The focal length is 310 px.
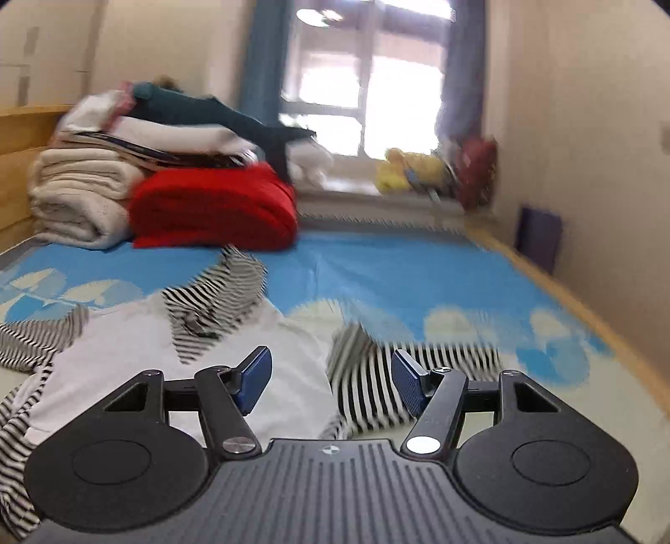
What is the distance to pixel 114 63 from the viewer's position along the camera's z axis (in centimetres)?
110.7

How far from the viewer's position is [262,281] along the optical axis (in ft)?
2.604

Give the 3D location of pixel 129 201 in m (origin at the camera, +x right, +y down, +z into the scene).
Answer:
(-0.762, -0.291, 0.960)

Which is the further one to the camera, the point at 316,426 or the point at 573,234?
the point at 573,234

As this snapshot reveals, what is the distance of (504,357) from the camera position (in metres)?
0.563

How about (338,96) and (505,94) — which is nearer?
(505,94)

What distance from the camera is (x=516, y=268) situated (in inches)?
39.54

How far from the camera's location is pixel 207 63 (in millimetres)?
1190

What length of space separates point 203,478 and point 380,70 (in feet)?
8.255

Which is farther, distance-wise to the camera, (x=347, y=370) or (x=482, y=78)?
(x=482, y=78)

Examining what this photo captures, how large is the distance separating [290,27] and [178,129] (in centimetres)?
142.9

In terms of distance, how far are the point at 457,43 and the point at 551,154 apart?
118.2cm

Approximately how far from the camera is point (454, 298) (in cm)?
80.2

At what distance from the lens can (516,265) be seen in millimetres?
1017

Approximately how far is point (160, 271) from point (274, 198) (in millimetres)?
429

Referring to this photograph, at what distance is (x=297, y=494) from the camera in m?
0.044

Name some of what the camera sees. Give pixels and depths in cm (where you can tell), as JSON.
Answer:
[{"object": "bright window", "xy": [369, 92]}, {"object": "bedspread", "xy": [398, 276], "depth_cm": 91.1}, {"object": "striped sleeve", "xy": [378, 380], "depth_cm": 49.9}]

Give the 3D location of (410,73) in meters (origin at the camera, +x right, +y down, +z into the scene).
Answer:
(0.587, -1.564, 1.935)
